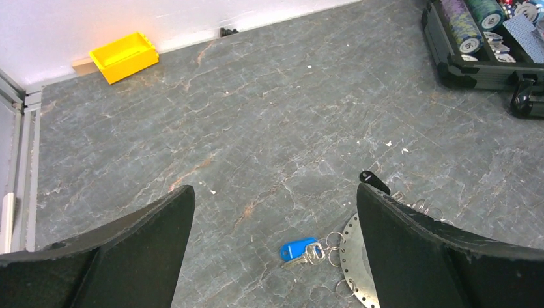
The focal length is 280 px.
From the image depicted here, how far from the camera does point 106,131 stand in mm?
452

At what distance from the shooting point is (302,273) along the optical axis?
1.078ft

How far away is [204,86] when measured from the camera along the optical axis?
1.630 feet

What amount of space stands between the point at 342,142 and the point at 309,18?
31.8 cm

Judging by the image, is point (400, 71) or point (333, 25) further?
point (333, 25)

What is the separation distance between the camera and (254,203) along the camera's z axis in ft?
1.239

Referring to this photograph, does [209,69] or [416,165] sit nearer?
[416,165]

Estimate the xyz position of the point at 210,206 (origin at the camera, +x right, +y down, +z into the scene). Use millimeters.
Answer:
(-82, 71, 378)

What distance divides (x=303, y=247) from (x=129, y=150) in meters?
0.295

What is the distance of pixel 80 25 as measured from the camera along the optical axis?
0.488m

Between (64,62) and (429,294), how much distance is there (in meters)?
0.655

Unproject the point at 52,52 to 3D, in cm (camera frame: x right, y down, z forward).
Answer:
(-39.0, -18.1, 50.7)

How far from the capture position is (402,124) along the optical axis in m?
0.437

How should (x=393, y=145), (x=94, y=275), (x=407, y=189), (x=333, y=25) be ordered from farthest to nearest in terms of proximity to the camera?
(x=333, y=25) → (x=393, y=145) → (x=407, y=189) → (x=94, y=275)

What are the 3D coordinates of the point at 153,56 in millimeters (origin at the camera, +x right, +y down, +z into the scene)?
(-218, -180, 522)

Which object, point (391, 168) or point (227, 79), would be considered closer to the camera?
point (391, 168)

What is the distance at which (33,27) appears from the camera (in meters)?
0.468

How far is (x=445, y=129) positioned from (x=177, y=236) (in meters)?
0.442

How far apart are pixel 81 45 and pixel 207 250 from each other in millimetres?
445

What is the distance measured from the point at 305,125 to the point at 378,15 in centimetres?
33.5

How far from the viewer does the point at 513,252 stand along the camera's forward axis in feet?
0.200

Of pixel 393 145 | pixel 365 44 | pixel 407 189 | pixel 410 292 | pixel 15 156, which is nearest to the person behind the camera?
pixel 410 292

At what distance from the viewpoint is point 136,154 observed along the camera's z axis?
16.81 inches
